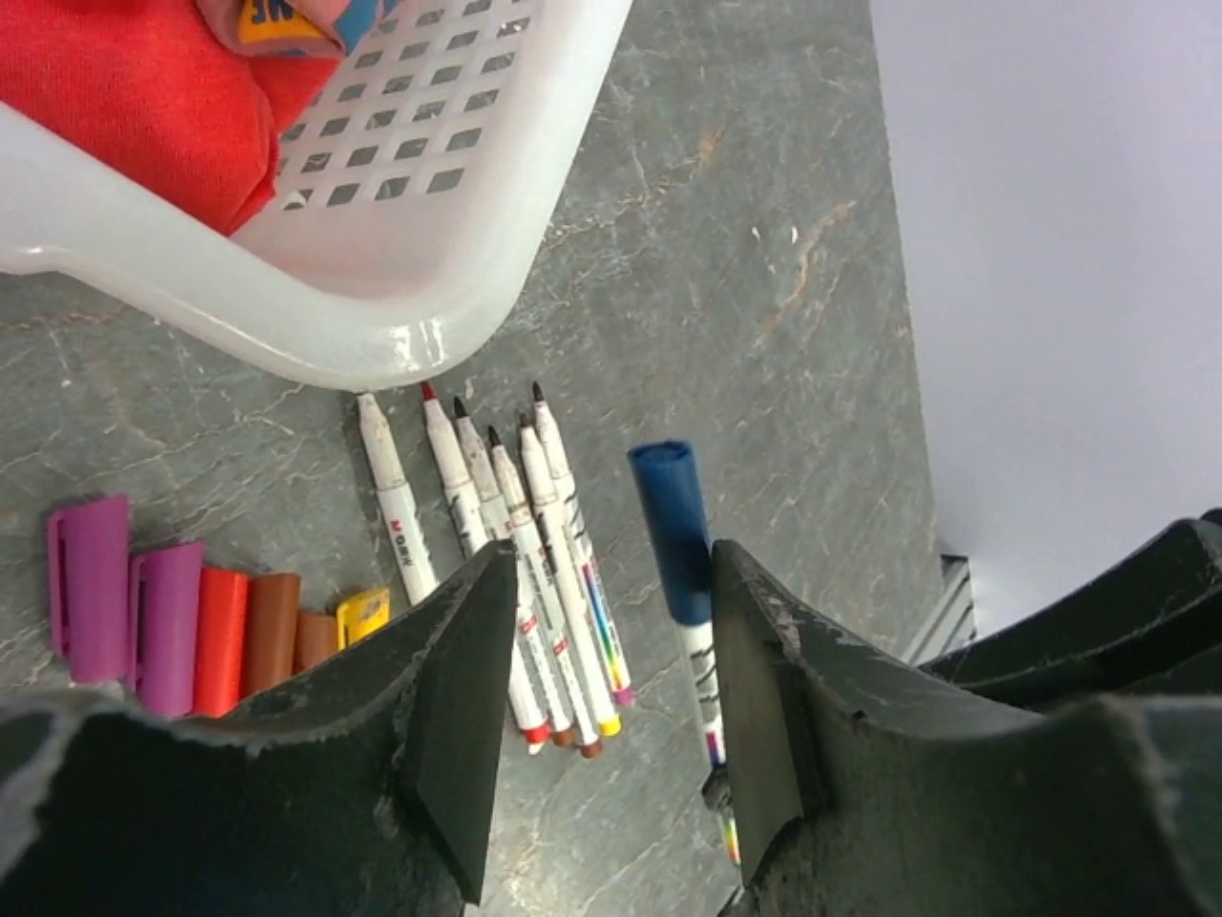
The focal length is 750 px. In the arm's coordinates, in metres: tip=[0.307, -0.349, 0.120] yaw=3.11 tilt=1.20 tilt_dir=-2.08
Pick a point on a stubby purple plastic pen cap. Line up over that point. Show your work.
Stubby purple plastic pen cap: pixel (86, 535)
Going straight down, the gripper lands at: (610, 553)
Error right in the image ~ -0.064 m
Error up in the image ~ 0.003 m
Image right, in the arm's axes = (cos(yaw), sin(yaw)) = (cos(3.11), sin(3.11)) = (-1.000, 0.032)
Image up, in the arm's axes = (-sin(yaw), cos(yaw)) = (-0.032, -1.000)
Move = error right * image right + error up * image up = -0.064 * (-1.000, 0.032) + 0.003 * (-0.032, -1.000) = (0.064, -0.005) m
Target = tip + move = (0.307, -0.349) + (0.064, -0.005) = (0.371, -0.354) m
Length of the move = sqrt(0.064**2 + (-0.005)**2) = 0.064 m
Already lined up (within 0.02 m)? 0.064 >= 0.02, so no
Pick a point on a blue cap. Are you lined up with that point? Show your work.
Blue cap: pixel (663, 467)
Going straight down, the gripper lands at: (610, 553)
Error right in the image ~ -0.008 m (as if seen from straight overhead; perspective puts the point's pixel right of the landing spot)
Error up in the image ~ 0.016 m
Image right, in the arm's axes = (cos(yaw), sin(yaw)) = (cos(3.11), sin(3.11)) = (-1.000, 0.032)
Image up, in the arm's axes = (-sin(yaw), cos(yaw)) = (-0.032, -1.000)
Move = error right * image right + error up * image up = -0.008 * (-1.000, 0.032) + 0.016 * (-0.032, -1.000) = (0.007, -0.016) m
Target = tip + move = (0.307, -0.349) + (0.007, -0.016) = (0.314, -0.365) m
Length of the move = sqrt(0.007**2 + (-0.016)**2) = 0.017 m
Lined up (within 0.02 m)? 0.017 < 0.02, so yes
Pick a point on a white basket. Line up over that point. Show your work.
White basket: pixel (388, 258)
Going straight down, the gripper lands at: (610, 553)
Error right in the image ~ -0.042 m
Error up in the image ~ 0.053 m
Image right, in the arm's axes = (cos(yaw), sin(yaw)) = (cos(3.11), sin(3.11)) = (-1.000, 0.032)
Image up, in the arm's axes = (-sin(yaw), cos(yaw)) = (-0.032, -1.000)
Move = error right * image right + error up * image up = -0.042 * (-1.000, 0.032) + 0.053 * (-0.032, -1.000) = (0.040, -0.054) m
Target = tip + move = (0.307, -0.349) + (0.040, -0.054) = (0.347, -0.403) m
Length of the move = sqrt(0.040**2 + (-0.054)**2) = 0.067 m
Already lined up (within 0.02 m)? 0.067 >= 0.02, so no
